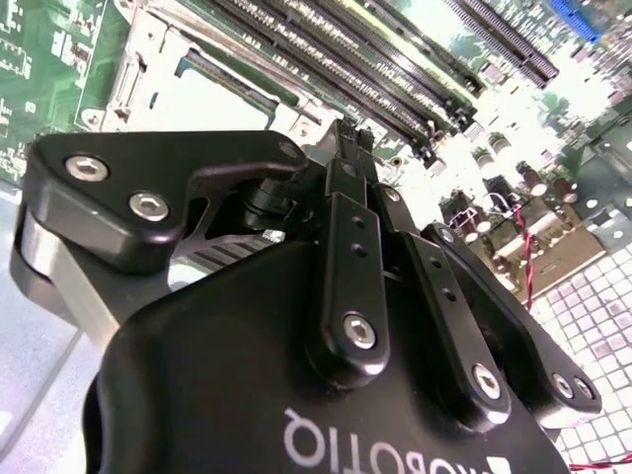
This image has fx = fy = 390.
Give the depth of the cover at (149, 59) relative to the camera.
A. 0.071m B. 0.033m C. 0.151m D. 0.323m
C. 0.151m
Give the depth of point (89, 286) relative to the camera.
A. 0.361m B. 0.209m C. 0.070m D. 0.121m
C. 0.070m
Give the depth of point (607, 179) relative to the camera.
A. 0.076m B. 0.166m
B. 0.166m
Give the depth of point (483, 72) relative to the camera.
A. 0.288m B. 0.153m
B. 0.153m
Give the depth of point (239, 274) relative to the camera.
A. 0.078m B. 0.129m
A. 0.078m
